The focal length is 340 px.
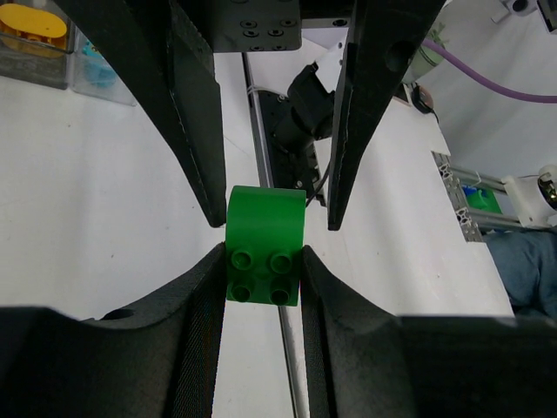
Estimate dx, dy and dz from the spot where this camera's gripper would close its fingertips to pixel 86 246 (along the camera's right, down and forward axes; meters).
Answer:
(-0.189, 0.019, 0.197)

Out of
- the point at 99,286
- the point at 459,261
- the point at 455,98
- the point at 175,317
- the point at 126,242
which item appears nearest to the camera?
the point at 175,317

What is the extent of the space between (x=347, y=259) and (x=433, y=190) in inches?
14.23

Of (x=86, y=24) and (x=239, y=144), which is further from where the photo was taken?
(x=239, y=144)

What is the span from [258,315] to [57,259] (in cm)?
22.5

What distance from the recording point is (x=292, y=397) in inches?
15.65

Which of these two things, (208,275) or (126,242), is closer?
(208,275)

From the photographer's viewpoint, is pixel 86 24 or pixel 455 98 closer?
pixel 86 24

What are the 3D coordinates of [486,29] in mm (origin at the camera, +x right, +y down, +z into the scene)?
(580, -504, 932)

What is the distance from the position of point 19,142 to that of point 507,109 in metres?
1.445

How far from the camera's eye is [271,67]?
63.1 cm

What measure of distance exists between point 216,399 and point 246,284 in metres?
0.275

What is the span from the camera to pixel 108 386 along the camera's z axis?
52 mm

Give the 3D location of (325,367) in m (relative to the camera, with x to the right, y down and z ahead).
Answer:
(0.010, 0.031, 0.068)

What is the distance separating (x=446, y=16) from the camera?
0.914 meters

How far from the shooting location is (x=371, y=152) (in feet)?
2.320

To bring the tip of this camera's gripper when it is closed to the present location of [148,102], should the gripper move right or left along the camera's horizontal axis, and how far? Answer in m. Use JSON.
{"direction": "left", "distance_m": 0.034}

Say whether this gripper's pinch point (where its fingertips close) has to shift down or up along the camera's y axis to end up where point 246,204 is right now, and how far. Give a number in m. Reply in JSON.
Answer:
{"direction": "up", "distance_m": 0.020}

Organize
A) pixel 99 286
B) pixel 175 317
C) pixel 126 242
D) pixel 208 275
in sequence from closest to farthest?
pixel 175 317, pixel 208 275, pixel 99 286, pixel 126 242

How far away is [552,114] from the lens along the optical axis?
1.201m

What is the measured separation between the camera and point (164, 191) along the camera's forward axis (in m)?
0.418

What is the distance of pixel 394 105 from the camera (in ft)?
2.790

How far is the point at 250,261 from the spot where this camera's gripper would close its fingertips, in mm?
13

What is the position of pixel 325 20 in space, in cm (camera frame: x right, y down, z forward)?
(1.9, -7.7, 13.7)

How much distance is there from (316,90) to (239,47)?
31.0 centimetres

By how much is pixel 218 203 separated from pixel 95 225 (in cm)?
26.8

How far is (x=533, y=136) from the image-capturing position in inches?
50.70
